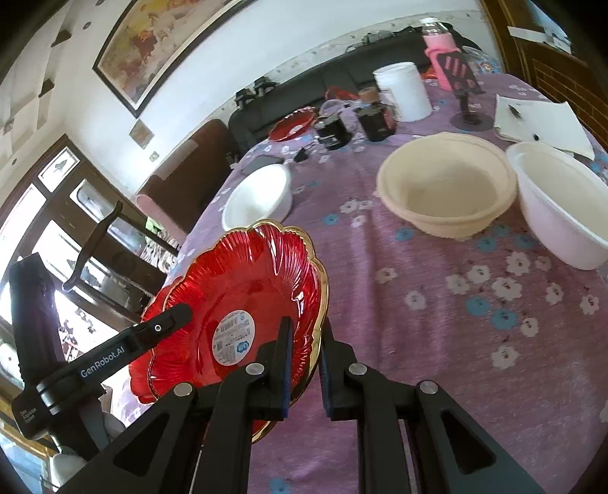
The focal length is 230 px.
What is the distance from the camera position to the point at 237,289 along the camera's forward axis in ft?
0.598

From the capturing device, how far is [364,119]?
33.4 centimetres

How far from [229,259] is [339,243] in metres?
0.130

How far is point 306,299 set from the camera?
0.125m

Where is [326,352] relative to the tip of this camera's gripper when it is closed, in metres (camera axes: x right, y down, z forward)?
(0.009, -0.001, -0.043)

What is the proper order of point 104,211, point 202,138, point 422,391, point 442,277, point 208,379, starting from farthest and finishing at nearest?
point 104,211, point 202,138, point 442,277, point 208,379, point 422,391

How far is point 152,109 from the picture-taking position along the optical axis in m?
1.574

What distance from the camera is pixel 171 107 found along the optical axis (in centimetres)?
157.1

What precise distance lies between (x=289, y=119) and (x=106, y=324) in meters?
3.144

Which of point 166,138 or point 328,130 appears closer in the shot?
point 328,130

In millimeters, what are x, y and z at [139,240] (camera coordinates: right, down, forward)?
(-2326, -311, 2794)

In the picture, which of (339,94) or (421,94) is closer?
(421,94)

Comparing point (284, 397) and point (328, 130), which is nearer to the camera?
point (284, 397)

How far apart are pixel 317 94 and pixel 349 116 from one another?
110.8 centimetres

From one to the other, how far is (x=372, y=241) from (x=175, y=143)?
2.474m

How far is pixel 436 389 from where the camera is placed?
0.059 m

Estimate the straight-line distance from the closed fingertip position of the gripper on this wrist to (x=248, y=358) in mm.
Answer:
48

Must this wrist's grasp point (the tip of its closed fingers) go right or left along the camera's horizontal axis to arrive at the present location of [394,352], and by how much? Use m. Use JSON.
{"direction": "right", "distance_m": 0.074}

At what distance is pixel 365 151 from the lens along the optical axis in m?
0.352

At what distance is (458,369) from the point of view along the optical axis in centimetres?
12.8

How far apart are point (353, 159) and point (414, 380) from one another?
0.337 metres

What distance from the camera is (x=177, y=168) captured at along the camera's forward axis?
1306 millimetres

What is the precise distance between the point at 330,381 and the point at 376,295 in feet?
0.475

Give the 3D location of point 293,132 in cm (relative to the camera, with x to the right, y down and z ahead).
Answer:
(-2.0, -38.6, 61.7)

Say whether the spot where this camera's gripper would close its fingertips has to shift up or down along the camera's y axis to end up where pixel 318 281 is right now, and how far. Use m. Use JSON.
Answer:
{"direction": "up", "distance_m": 0.027}

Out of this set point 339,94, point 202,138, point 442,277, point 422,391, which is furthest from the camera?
point 202,138

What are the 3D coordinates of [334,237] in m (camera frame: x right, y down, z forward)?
(0.042, -0.030, 0.276)
